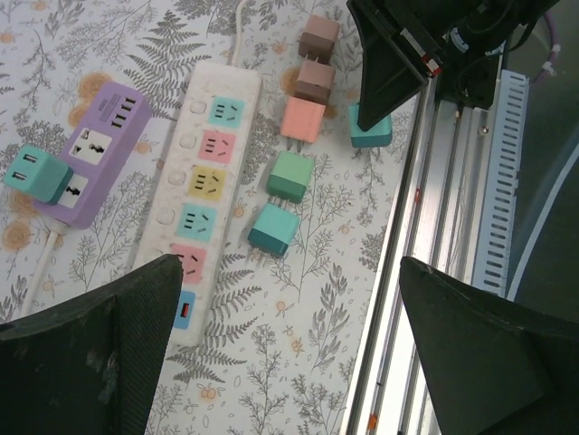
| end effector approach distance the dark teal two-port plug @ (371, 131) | 23 cm |
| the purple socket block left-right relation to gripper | left |
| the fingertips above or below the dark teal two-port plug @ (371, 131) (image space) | below |
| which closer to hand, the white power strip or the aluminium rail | the white power strip |
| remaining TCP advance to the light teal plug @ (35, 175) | 14 cm |
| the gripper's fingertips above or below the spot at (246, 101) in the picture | below |
